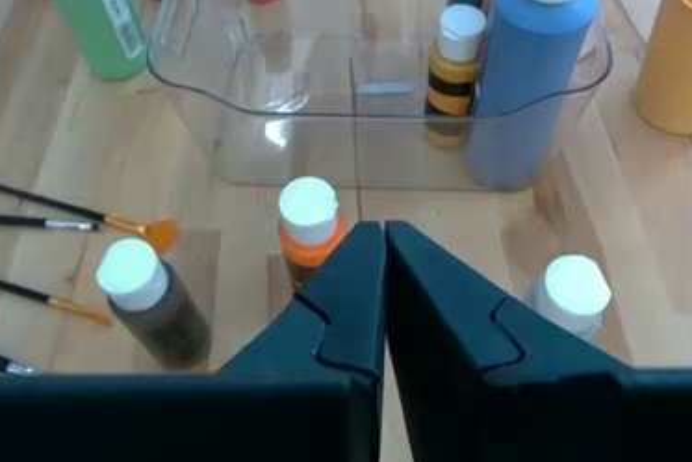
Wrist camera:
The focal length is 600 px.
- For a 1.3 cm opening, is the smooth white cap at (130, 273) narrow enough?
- no
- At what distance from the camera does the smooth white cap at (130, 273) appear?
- Along the camera's viewing axis, the smooth white cap at (130, 273) is 262 mm out.
